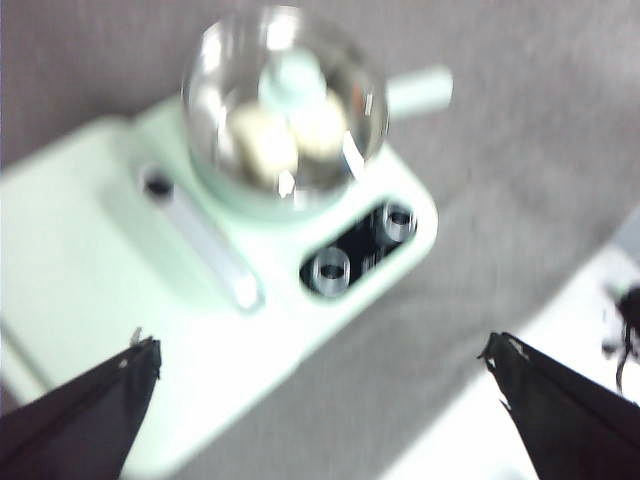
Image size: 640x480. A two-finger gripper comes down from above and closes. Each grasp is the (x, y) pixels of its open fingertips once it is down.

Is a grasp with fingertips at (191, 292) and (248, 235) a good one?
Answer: Yes

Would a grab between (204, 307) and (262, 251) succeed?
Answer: Yes

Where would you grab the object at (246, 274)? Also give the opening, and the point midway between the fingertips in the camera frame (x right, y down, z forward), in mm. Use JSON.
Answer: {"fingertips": [[179, 262], [230, 224]], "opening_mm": 48, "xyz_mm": [-94, 2, 350]}

